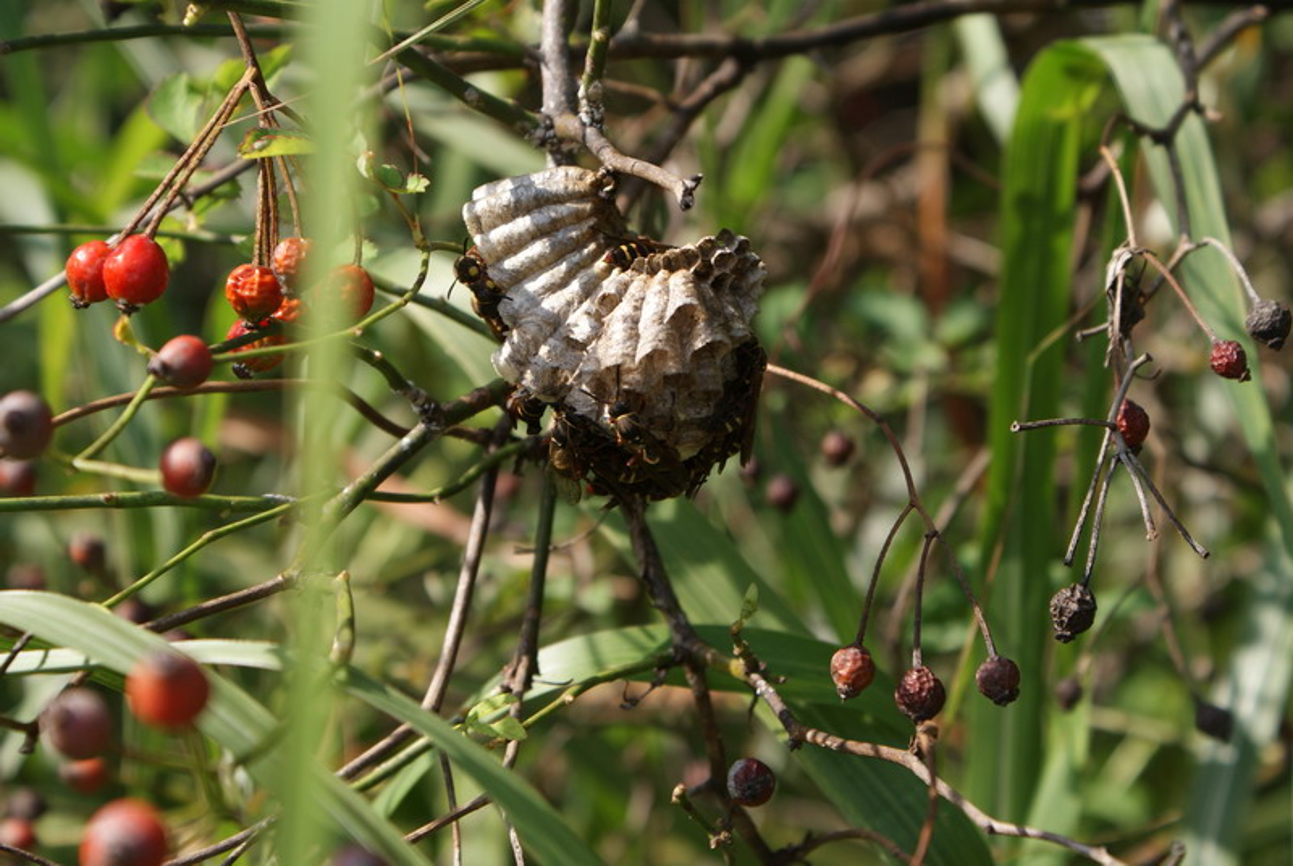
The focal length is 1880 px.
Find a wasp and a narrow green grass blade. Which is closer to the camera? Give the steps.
Wasp: at (482, 291), depth ≈ 30.5 cm
Narrow green grass blade: at (1030, 399), depth ≈ 40.1 cm
Comparison: 30.5 < 40.1
Closer to the camera: wasp
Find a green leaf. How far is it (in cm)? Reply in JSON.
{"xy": [273, 144], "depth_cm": 29.0}
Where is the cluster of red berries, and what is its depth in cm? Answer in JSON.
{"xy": [920, 682], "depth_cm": 29.0}
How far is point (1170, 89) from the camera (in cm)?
39.7
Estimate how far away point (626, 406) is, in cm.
29.9
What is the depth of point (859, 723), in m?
0.357
